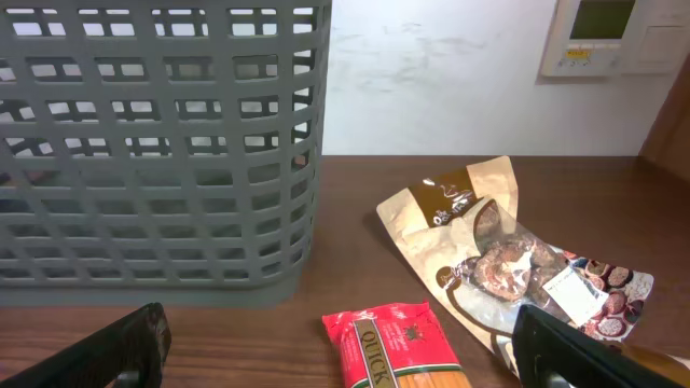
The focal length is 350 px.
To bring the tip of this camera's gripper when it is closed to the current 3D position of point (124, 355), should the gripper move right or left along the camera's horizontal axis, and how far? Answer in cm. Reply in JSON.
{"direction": "left", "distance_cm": 4.8}

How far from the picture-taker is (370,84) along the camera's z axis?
57.0 cm

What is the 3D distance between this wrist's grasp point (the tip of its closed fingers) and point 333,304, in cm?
23.9

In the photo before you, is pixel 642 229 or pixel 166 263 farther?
pixel 642 229

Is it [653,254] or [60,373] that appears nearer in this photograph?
[60,373]

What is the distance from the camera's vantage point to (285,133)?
0.224 metres

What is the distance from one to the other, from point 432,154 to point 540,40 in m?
0.240

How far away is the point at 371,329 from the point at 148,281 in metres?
0.183

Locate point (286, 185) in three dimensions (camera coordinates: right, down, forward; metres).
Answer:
(-0.039, -0.005, 0.247)

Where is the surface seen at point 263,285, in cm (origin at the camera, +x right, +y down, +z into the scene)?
(-6.7, 7.8, 30.0)

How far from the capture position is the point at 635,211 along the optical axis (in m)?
0.471

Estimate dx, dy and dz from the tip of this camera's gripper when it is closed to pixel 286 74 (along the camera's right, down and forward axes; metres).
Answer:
(-0.032, -0.104, 0.109)

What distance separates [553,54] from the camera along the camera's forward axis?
1.773 ft

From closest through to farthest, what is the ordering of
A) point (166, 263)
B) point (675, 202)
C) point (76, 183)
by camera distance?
point (76, 183) < point (166, 263) < point (675, 202)

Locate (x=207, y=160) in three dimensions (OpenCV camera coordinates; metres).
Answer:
(-0.085, -0.021, 0.221)

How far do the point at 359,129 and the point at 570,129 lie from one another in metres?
0.372

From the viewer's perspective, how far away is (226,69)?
0.192m

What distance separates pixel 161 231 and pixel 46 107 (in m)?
0.102

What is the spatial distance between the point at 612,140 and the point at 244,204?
678 mm

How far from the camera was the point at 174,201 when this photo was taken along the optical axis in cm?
24.0

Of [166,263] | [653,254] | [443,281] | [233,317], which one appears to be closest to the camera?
[166,263]

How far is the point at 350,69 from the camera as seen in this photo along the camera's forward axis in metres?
0.558

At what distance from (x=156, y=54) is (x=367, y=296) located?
0.258 m

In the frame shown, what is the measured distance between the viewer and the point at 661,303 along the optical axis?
32.9 cm

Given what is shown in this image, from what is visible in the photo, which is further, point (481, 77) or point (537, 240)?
point (481, 77)

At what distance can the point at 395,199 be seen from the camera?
1.321 feet

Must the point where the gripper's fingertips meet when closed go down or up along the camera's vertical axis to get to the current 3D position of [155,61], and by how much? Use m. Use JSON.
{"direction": "up", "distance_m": 0.104}
